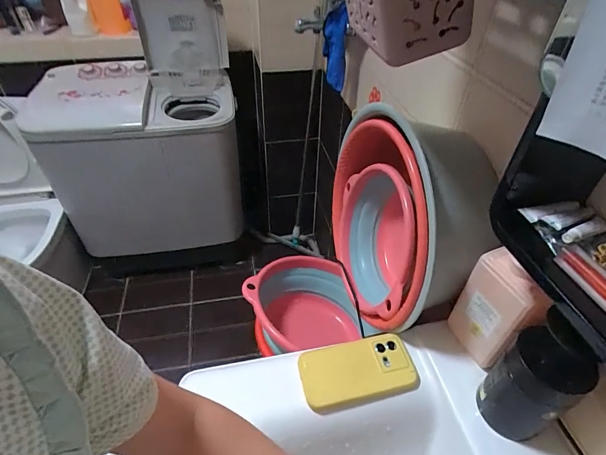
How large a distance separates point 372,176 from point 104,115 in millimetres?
1195

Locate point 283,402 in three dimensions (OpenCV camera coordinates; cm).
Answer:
(-2.8, 25.2, 51.9)

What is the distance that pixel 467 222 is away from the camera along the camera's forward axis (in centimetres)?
63.1

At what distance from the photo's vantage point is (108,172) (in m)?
1.43

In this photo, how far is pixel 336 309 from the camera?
42.52 inches

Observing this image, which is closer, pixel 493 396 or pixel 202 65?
pixel 493 396

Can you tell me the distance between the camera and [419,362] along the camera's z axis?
1.923 ft

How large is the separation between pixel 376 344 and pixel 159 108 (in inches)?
50.25

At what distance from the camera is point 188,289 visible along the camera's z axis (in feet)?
5.85

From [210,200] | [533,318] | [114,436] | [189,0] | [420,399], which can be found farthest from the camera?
[210,200]

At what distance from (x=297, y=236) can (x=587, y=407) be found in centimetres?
164.5

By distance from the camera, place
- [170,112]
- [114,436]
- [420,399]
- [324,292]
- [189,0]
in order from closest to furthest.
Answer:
[114,436]
[420,399]
[324,292]
[189,0]
[170,112]

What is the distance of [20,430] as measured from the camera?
0.19 metres

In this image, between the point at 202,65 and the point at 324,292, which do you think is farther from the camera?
the point at 202,65

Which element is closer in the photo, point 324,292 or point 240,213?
point 324,292

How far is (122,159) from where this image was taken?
1379 mm

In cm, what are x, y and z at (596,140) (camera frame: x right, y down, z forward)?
(19.5, -5.7, 23.9)

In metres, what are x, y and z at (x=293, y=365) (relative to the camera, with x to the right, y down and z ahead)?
(-0.015, 0.211, 0.551)

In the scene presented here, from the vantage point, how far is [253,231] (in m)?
2.05

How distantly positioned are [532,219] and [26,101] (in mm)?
1744

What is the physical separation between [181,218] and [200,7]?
85.1 centimetres

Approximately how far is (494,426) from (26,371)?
533 millimetres

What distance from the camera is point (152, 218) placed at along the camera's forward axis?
1.60 metres
